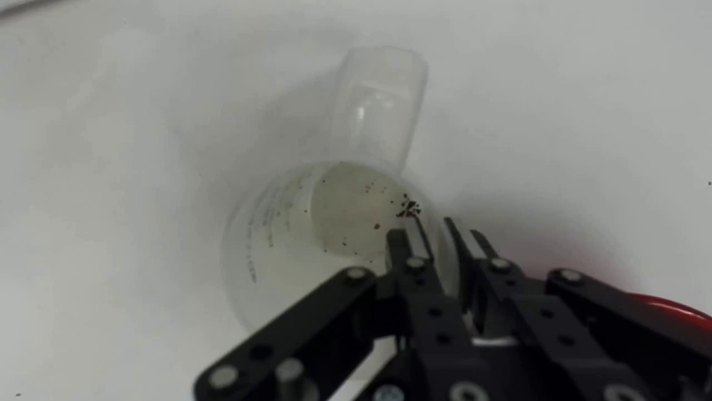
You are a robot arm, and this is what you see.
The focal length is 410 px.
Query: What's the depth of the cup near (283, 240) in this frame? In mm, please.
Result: 234 millimeters
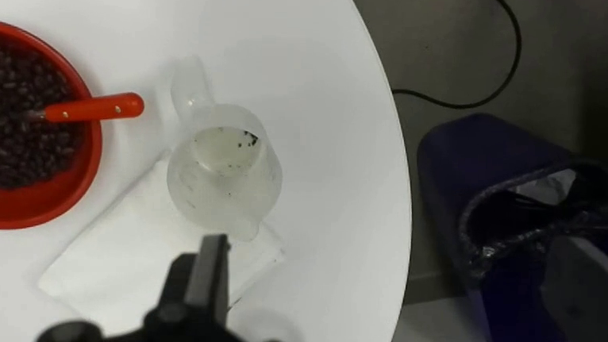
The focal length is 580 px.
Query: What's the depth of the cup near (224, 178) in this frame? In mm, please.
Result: 482 millimeters
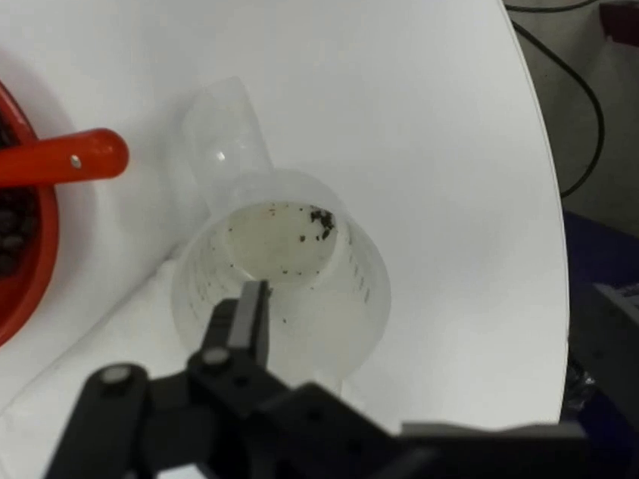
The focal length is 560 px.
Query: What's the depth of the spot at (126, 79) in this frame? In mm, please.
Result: 267 millimeters
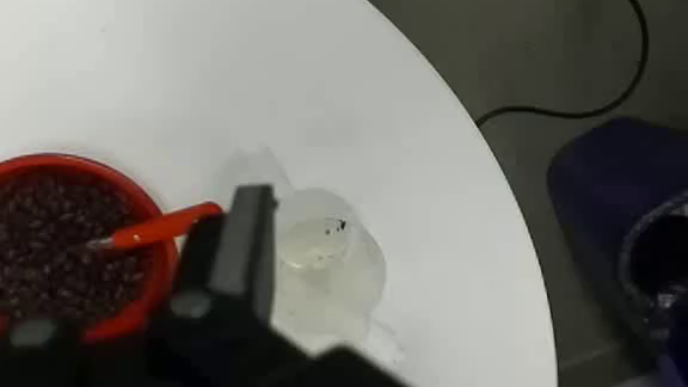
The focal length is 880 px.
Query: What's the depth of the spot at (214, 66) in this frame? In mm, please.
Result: 614 millimeters
